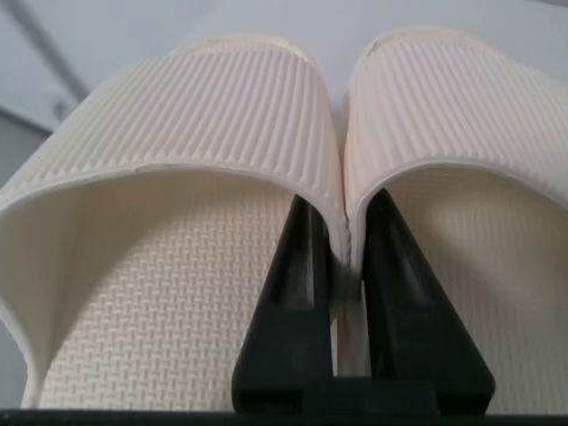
camera-to-surface at [7, 295] distance (cm) ... 11.5
closer one (the surface at [539, 59], the surface at [211, 188]) ... surface at [211, 188]
more distant: the surface at [72, 286] or the surface at [10, 282] ... surface at [72, 286]
the surface at [55, 275] distance from the surface at [72, 286] (cm) ... 0.7
the surface at [317, 94] distance to camera (cm) ... 14.1
